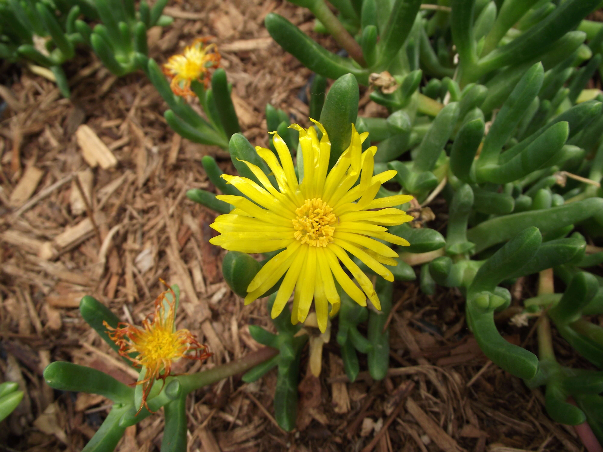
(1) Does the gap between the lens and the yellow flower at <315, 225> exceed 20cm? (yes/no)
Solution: no
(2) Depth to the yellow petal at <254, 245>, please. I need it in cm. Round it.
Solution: 11cm
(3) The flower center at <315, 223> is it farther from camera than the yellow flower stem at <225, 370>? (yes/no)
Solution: no
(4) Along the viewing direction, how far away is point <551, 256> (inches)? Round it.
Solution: 5in
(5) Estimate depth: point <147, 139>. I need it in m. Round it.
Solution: 0.21m
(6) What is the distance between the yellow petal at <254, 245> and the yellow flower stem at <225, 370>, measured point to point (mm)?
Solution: 58mm
